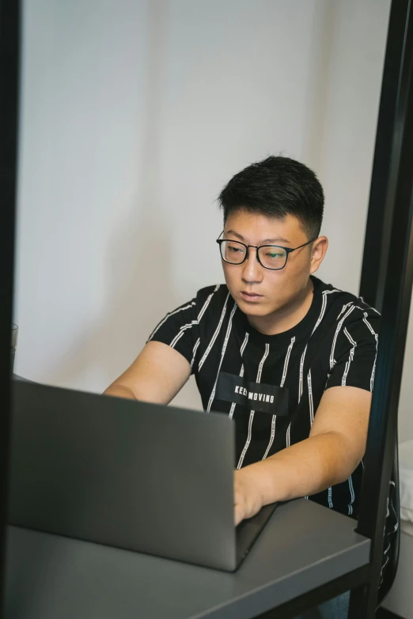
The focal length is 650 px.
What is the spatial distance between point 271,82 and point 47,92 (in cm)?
82

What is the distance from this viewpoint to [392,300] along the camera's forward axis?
2.86 ft

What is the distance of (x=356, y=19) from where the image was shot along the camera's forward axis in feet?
7.75

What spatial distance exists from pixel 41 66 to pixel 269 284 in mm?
876

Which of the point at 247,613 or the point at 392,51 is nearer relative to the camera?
the point at 247,613

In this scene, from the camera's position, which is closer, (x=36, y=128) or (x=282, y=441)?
(x=282, y=441)

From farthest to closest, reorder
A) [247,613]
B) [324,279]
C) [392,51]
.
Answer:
[324,279] → [392,51] → [247,613]

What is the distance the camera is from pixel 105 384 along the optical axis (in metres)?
2.06

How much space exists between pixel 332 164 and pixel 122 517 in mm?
1895

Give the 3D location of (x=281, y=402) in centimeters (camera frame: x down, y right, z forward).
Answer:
(21, 17, 150)

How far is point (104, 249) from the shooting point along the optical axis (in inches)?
77.2

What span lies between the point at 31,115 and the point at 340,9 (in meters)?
1.23

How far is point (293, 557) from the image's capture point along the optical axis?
0.84 m

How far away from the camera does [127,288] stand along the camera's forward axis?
6.72 feet

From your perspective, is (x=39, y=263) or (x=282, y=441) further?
(x=39, y=263)

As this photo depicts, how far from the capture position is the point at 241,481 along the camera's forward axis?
94 centimetres

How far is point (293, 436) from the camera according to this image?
4.95 ft

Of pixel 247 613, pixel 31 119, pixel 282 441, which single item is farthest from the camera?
pixel 31 119

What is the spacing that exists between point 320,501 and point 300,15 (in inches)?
64.6

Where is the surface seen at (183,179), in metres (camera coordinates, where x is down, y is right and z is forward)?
(-0.42, -0.07, 2.09)

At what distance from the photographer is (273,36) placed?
2195mm

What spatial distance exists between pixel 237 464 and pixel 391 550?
39 centimetres

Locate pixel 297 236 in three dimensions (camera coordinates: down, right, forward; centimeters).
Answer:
(-17, 21, 149)
